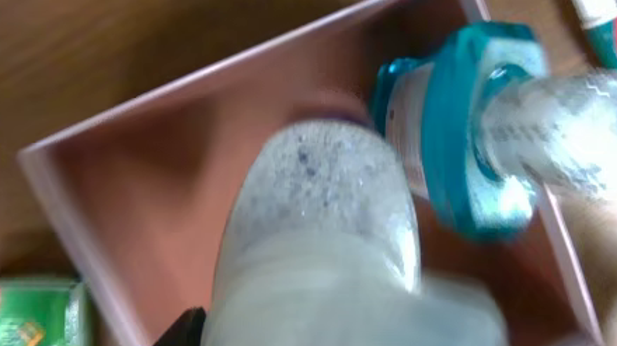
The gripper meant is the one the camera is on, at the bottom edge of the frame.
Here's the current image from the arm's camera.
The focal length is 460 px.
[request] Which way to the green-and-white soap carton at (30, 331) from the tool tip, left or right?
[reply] Left.
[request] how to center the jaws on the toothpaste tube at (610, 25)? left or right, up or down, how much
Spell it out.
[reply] Right: eighteen centimetres and up: three centimetres.
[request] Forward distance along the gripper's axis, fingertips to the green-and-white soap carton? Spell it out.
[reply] Eleven centimetres.
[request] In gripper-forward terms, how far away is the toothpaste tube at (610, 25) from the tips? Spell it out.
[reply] Twenty-two centimetres.
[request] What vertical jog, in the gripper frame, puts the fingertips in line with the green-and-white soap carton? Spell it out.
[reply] Down: eleven centimetres.
